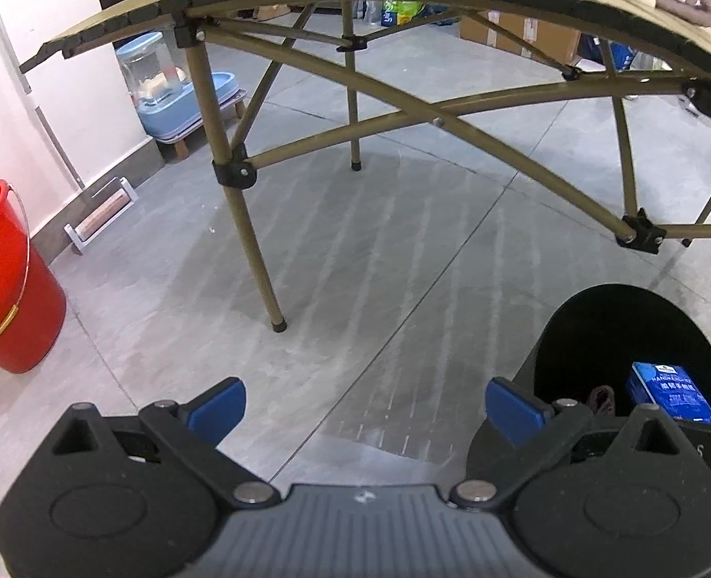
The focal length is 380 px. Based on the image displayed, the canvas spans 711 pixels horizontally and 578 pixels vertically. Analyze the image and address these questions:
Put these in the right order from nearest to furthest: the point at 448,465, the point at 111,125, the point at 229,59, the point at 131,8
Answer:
the point at 131,8
the point at 448,465
the point at 111,125
the point at 229,59

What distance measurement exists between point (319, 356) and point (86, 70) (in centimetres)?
82.3

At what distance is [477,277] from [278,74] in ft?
3.619

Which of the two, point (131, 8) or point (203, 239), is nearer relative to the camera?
point (131, 8)

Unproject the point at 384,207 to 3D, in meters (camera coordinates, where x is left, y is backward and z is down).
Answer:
(-0.058, -0.759, -0.164)

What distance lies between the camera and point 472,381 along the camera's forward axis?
1.749 feet

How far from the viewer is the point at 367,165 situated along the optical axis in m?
0.848

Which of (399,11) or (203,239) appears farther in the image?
(399,11)

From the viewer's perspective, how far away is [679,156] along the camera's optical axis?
88.7 cm

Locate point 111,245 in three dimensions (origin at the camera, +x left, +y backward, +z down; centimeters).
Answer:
(57.5, -76.1, -10.1)

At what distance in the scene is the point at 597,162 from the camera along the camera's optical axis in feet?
2.762

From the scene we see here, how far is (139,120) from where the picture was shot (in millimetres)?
804

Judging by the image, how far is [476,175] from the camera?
809 mm

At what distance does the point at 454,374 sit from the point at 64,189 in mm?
959

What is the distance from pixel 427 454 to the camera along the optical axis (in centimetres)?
47.7

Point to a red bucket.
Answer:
(1, 279)

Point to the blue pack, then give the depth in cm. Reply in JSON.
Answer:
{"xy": [666, 388], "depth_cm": 19.7}

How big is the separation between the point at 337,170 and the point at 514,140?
482mm

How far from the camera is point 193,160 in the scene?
92.7cm
